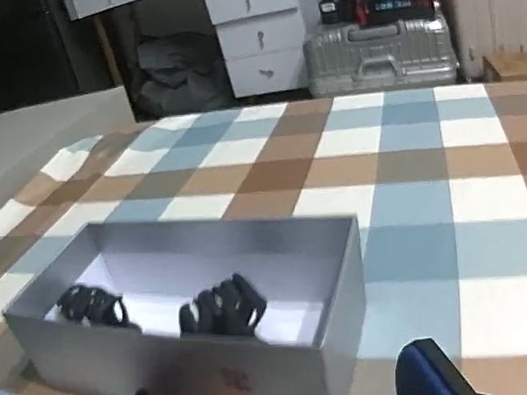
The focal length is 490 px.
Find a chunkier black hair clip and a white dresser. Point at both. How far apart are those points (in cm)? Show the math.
Chunkier black hair clip: at (230, 308), depth ≈ 24.9 cm
White dresser: at (261, 1), depth ≈ 166.7 cm
Difference in the image plane ≈ 79.6 cm
Depth difference = 166.7 - 24.9 = 141.8 cm
Total distance = sqrt(difference in the image plane^2 + depth difference^2) = sqrt(79.6^2 + 141.8^2) = 162.6 cm
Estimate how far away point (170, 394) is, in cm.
23.4
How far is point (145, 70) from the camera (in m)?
2.101
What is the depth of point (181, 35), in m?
2.142
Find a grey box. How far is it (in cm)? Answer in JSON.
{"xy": [306, 261], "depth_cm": 27.7}
